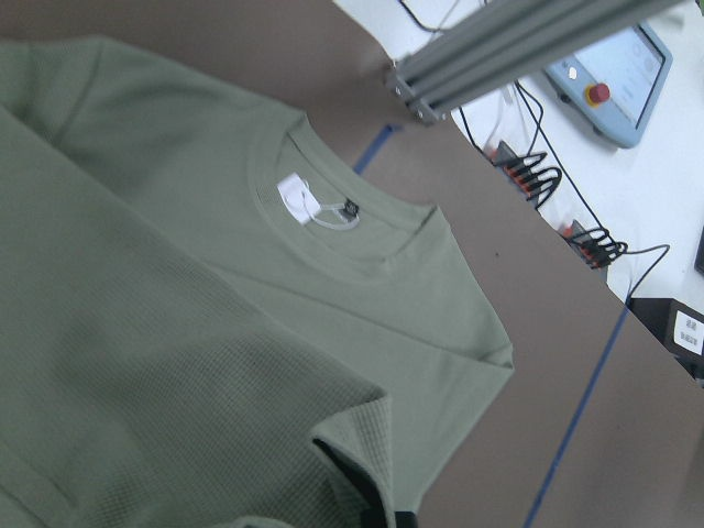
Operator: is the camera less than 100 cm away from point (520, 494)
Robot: yes
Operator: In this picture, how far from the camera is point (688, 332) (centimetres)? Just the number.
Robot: 78.0
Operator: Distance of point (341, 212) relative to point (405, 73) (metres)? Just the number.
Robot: 0.140
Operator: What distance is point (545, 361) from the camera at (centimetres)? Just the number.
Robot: 58.5
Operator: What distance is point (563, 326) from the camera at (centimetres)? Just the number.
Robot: 60.2
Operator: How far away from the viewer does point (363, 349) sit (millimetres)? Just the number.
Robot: 472
